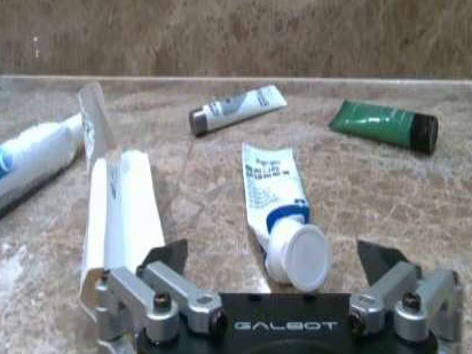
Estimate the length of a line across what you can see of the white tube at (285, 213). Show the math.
True span ≈ 4.4 cm
Edge pixels: (252, 227), (307, 205)
Apparent span = √((307 - 252)² + (227 - 205)²) = 59 px
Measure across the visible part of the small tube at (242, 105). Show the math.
True span ≈ 11.5 cm
Edge pixels: (190, 124), (280, 93)
Apparent span = √((280 - 190)² + (124 - 93)²) = 95 px
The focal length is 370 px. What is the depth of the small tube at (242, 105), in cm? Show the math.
Distance = focal length × true span / apparent span = 370 × 11.5 / 95 = 44.8 cm
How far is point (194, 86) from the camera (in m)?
0.535
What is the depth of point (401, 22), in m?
0.444
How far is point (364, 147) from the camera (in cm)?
35.5
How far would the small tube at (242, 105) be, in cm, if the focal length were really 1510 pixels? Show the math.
Distance = focal length × true span / apparent span = 1510 × 11.5 / 95 = 182.8 cm
